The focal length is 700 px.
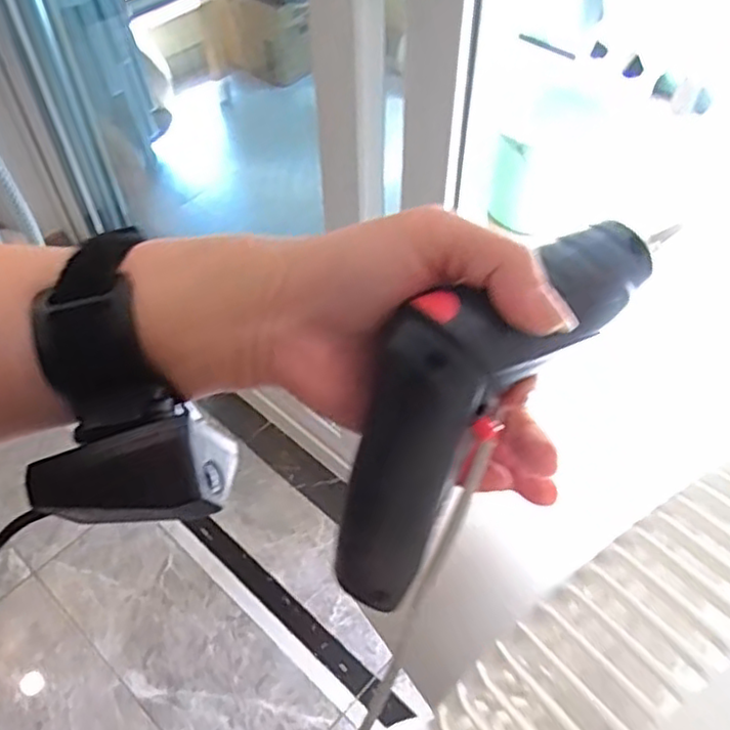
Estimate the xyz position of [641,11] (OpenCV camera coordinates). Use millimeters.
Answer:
(786, -1004, 2012)

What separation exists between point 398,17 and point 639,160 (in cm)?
164.2

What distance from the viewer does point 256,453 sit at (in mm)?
1483

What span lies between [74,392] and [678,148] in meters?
2.25

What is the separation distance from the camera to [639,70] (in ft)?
6.67

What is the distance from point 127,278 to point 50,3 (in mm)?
1672

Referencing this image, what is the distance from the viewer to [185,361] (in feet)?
0.80

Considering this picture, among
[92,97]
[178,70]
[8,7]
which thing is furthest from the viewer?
[178,70]

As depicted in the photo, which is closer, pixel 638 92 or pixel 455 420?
pixel 455 420

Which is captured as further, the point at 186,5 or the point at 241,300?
the point at 186,5

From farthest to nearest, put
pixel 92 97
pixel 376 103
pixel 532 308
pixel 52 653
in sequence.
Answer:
pixel 92 97, pixel 52 653, pixel 376 103, pixel 532 308

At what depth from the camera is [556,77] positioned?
82.53 inches

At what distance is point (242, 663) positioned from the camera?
3.862ft

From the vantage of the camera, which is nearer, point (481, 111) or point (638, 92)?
point (481, 111)

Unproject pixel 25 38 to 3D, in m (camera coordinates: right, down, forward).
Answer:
(-0.816, -0.784, 1.688)

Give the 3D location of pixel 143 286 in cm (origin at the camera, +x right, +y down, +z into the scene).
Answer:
(-7.6, -2.7, 24.0)

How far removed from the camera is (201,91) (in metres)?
2.33

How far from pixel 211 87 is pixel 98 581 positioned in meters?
1.69

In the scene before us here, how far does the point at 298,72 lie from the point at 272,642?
6.045 feet

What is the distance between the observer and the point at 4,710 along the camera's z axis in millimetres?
1136

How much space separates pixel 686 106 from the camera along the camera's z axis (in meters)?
2.09

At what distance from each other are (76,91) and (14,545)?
119.7cm

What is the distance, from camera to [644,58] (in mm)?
2031
